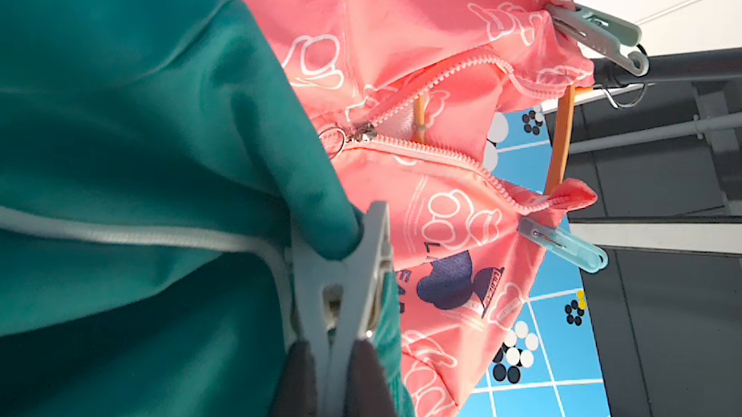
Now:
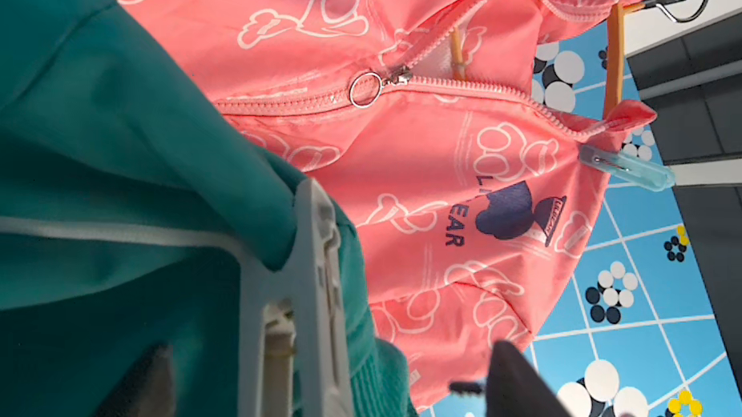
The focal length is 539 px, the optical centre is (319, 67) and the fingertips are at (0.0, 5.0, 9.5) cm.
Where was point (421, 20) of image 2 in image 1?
[391, 79]
